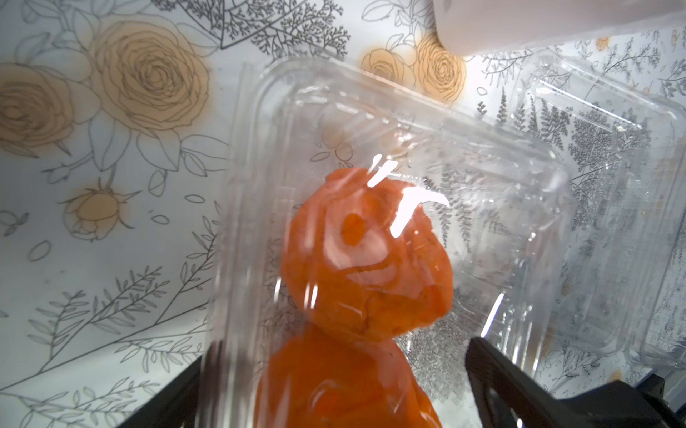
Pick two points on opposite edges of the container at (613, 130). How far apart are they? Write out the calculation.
True span ≈ 26.9 cm
Edge pixels: (598, 74), (598, 352)
Span in the image = 352 - 74 = 278 px
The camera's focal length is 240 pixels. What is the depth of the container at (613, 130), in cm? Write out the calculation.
Distance from the camera = focal length · true span / span in the image = 240 · 26.9 / 278 = 23.2 cm
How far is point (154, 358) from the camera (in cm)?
10.8
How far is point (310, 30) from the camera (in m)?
0.115
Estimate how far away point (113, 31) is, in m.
0.090
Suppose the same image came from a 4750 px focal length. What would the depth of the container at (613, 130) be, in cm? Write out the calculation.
Distance from the camera = focal length · true span / span in the image = 4750 · 26.9 / 278 = 459.6 cm
